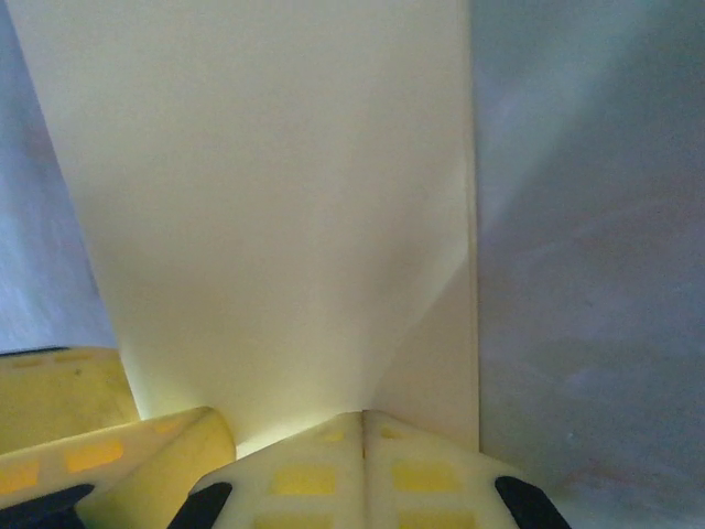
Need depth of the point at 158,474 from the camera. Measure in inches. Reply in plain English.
About 3.1 in from the camera.
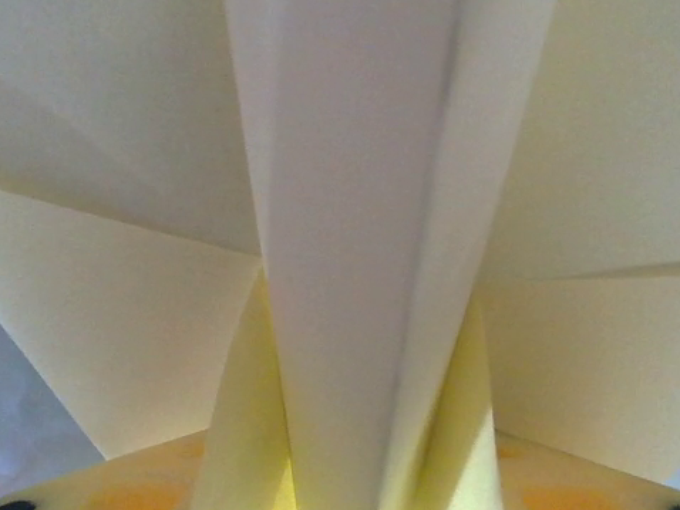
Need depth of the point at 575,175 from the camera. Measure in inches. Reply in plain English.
About 3.3 in from the camera.
